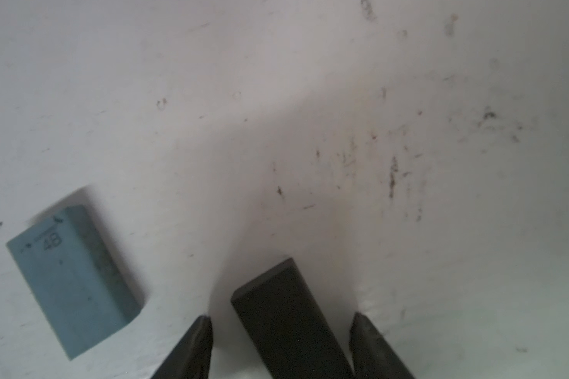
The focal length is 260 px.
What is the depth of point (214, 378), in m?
0.100
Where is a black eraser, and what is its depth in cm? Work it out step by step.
Pixel: (275, 306)
Edges: (259, 356), (325, 320)
Size in pixels = √((325 − 259)² + (356 − 320)²) = 75 px
Physical size ≈ 2.6 cm
Depth = focal length × physical size ÷ size in pixels = 260 × 2.6 ÷ 75 = 9.0 cm
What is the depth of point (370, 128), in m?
0.096
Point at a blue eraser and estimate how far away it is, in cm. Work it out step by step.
Pixel: (87, 303)
Edges: (42, 221), (107, 337)
Size in pixels = √((107 − 42)² + (337 − 221)²) = 133 px
Physical size ≈ 4.3 cm
Depth = focal length × physical size ÷ size in pixels = 260 × 4.3 ÷ 133 = 8.4 cm
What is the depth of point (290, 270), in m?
0.091
